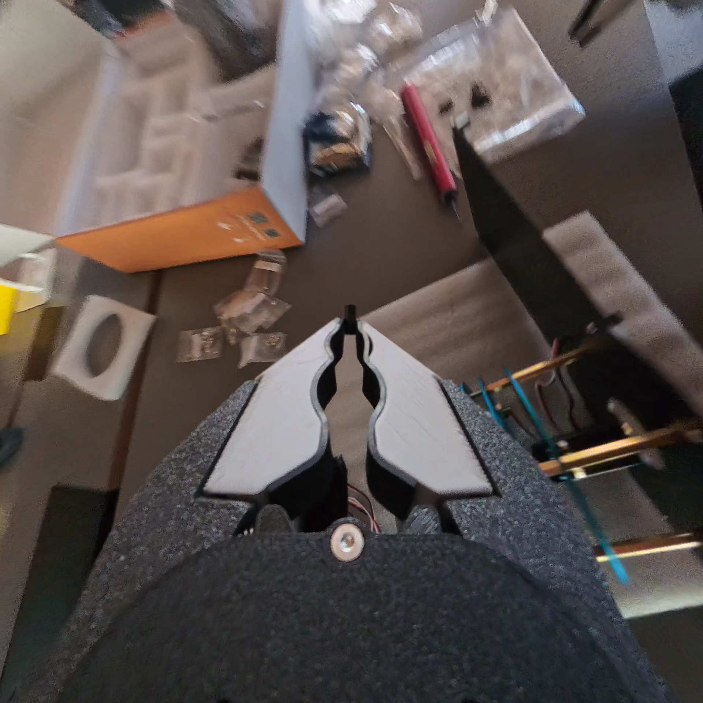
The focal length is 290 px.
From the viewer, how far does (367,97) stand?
0.370 metres

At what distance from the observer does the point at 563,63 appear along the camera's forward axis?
0.312m

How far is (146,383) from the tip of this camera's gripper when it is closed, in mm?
345

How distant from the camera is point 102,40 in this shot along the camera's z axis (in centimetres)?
42.5

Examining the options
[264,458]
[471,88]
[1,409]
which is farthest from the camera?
[1,409]

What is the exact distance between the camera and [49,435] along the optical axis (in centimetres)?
40.0

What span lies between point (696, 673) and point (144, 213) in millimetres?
606

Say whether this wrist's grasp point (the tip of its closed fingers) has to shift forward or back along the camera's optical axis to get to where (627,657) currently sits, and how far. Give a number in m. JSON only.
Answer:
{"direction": "back", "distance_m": 0.110}

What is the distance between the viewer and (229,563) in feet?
0.160

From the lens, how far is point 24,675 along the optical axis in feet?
1.053

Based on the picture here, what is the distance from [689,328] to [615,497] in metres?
0.143

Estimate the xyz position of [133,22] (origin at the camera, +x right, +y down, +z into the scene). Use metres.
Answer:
(-1.183, -1.788, 1.601)

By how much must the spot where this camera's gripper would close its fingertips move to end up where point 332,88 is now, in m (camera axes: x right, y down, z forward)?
(-0.024, -0.321, 0.224)

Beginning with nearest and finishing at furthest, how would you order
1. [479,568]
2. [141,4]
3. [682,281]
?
[479,568] < [682,281] < [141,4]

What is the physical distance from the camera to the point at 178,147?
0.354 metres

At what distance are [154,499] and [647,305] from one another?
339mm

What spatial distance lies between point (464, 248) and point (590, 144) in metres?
0.151

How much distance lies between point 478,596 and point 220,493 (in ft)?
0.168

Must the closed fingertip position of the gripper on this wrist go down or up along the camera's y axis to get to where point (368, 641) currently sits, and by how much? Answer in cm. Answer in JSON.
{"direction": "down", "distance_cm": 5.5}

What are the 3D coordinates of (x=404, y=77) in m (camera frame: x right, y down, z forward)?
(0.065, -0.341, 0.367)

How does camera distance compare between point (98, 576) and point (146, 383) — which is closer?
point (98, 576)

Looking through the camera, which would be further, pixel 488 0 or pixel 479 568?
pixel 488 0

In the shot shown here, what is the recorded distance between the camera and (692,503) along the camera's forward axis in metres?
0.144

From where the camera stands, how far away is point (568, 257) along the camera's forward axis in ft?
0.867

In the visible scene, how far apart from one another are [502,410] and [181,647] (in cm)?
24.3

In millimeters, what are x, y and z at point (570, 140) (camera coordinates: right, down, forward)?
(216, -208, 291)

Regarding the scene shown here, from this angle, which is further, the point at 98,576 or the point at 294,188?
the point at 294,188
